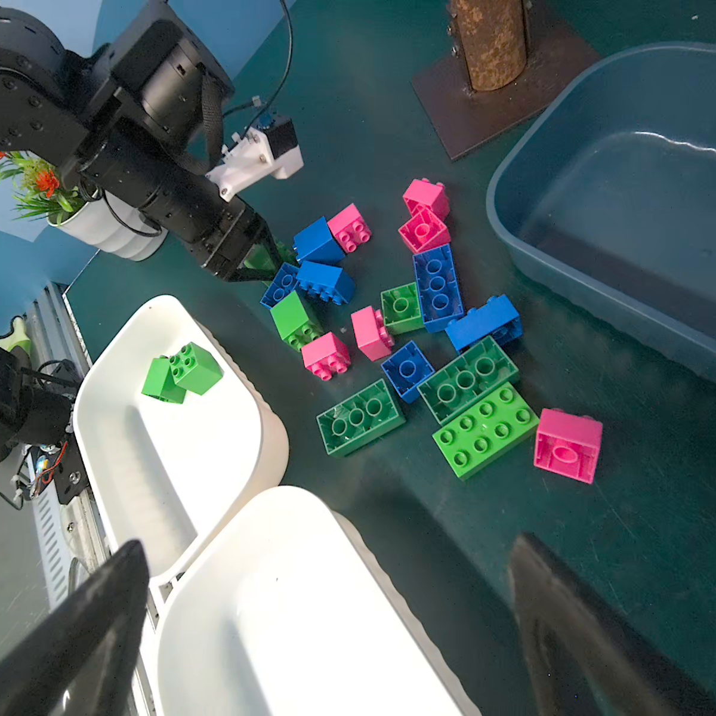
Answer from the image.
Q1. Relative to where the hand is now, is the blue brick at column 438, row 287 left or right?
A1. right

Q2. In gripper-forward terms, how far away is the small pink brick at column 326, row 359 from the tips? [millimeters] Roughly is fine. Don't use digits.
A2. two hundred thirty-five millimetres

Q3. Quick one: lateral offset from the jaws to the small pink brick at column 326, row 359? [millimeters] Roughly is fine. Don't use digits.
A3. right by ten millimetres

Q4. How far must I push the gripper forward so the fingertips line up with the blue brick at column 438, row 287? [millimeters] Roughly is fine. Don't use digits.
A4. two hundred forty-eight millimetres

